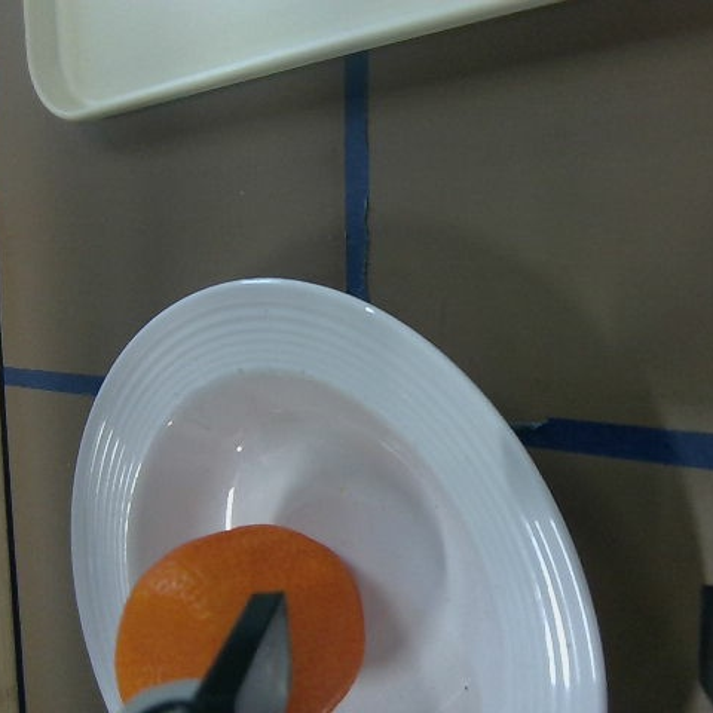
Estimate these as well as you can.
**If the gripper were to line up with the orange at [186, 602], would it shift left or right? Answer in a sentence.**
From the hand's current position, the orange at [186, 602] is to the left.

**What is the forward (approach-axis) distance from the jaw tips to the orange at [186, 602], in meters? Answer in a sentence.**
The remaining forward travel before the fingers are even with the orange at [186, 602] is 0.038m.

